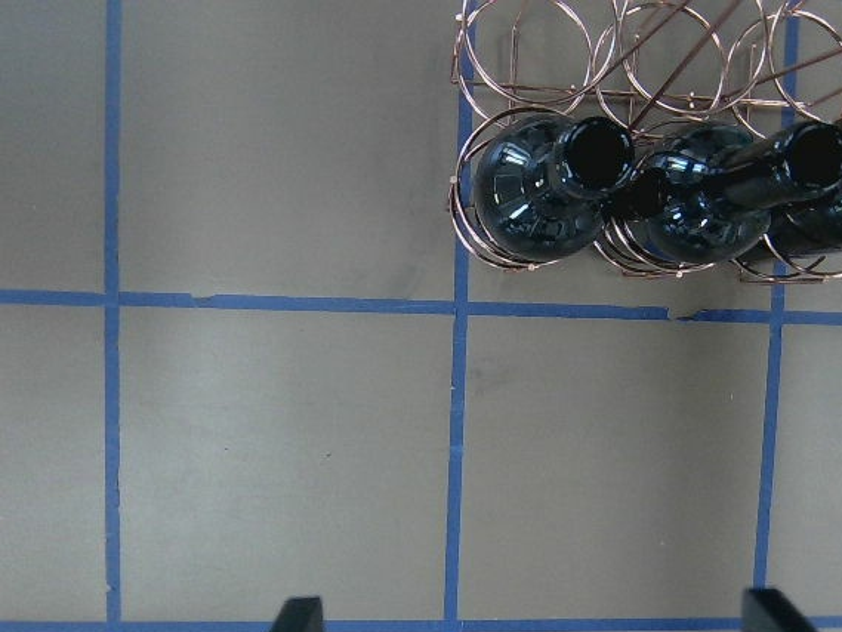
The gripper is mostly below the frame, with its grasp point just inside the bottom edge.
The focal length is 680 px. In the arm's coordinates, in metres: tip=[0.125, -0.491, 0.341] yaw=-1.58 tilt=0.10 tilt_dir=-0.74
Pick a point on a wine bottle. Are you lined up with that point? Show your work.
Wine bottle: at (705, 213)
Going straight down, the gripper lands at: (464, 426)
Gap right in the picture ≈ 0.107 m
Gap up in the picture ≈ 0.120 m
Picture right, in the arm's axes = (cos(yaw), sin(yaw)) = (cos(-1.58), sin(-1.58)) = (-0.009, -1.000)
Picture up, in the arm's axes = (-sin(yaw), cos(yaw)) = (1.000, -0.009)
Move = gap right × picture right + gap up × picture up = 0.107 × (-0.009, -1.000) + 0.120 × (1.000, -0.009) = (0.119, -0.108) m
Target = tip + move = (0.125, -0.491) + (0.119, -0.108) = (0.244, -0.599) m
Length of the move = √(0.119² + (-0.108)²) = 0.161 m
Lined up (within 0.02 m)? 0.161 ≥ 0.02, so no
